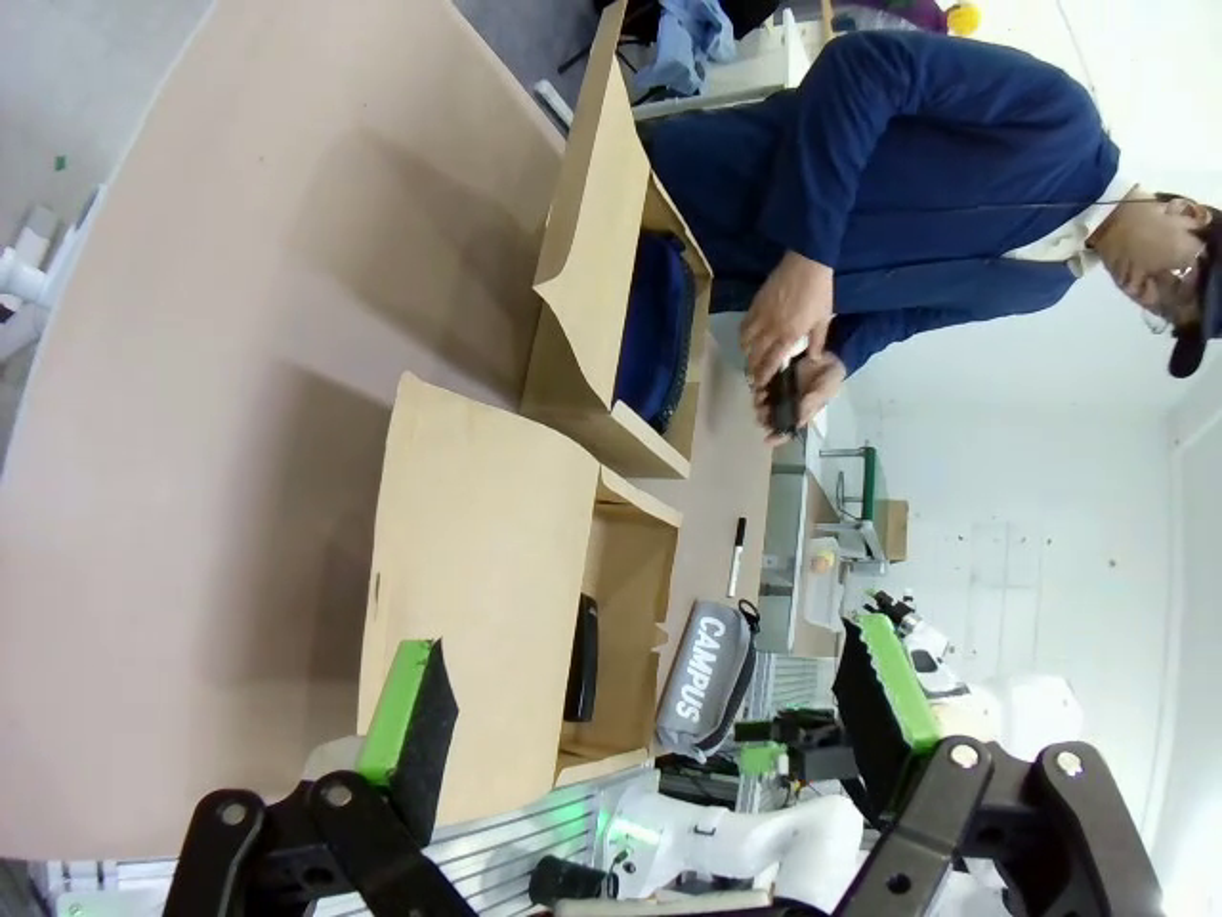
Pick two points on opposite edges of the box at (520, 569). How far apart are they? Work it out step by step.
Real span: about 24.6 cm
Endpoints: (490, 815), (539, 424)
Apparent span = sqrt((539 - 490)^2 + (815 - 424)^2) = 394 px
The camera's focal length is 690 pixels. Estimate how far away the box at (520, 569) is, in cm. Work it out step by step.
Depth = focal length * real span / apparent span = 690 * 24.6 / 394 = 43.1 cm
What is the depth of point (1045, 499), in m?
3.146
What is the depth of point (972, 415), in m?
3.448
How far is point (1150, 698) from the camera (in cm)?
259.1
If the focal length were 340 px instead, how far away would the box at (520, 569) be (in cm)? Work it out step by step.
Depth = focal length * real span / apparent span = 340 * 24.6 / 394 = 21.2 cm
